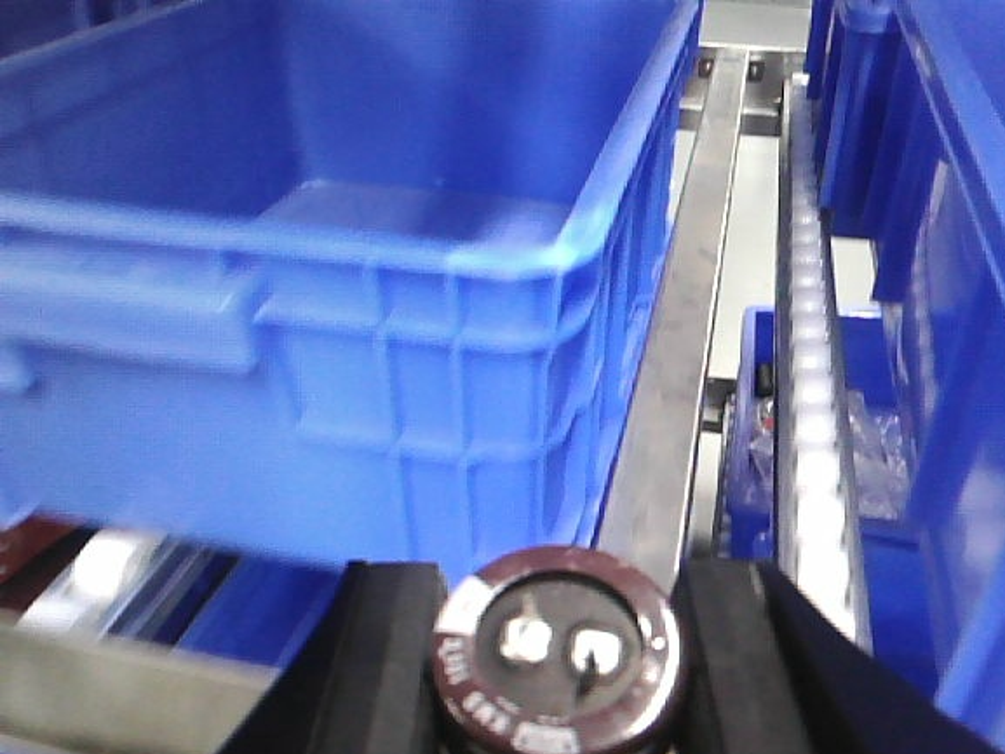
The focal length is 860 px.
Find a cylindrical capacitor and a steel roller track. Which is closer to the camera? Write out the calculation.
Cylindrical capacitor: pixel (554, 659), depth ≈ 9.3 cm
Steel roller track: pixel (805, 401), depth ≈ 51.5 cm
Depths: 9.3 < 51.5
Closer to the camera: cylindrical capacitor
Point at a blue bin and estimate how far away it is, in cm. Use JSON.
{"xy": [349, 331], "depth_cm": 29.4}
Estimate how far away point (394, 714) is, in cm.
8.4
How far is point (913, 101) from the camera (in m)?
0.530
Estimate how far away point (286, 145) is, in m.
0.686
